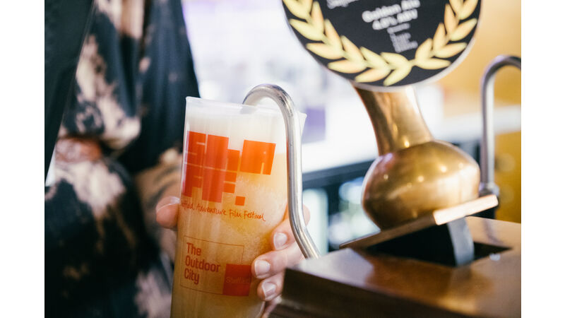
The Euclidean distance from the brass beer pump at 412,164 to the curved chrome handle at 291,162 measures 0.094 m.
From the look of it, the brass beer pump at 412,164 is 0.647 m from the camera.
Looking through the camera, the curved chrome handle at 291,162 is about 0.658 m away.
In camera coordinates, the surface at 56,92 has a depth of 0.872 m.
Relative to the camera, the surface at 476,2 sits at a depth of 0.619 m.
The camera depth at the surface at 212,211 is 0.700 m.
A string stretched from the surface at 56,92 to the surface at 476,2 would measure 0.457 m.
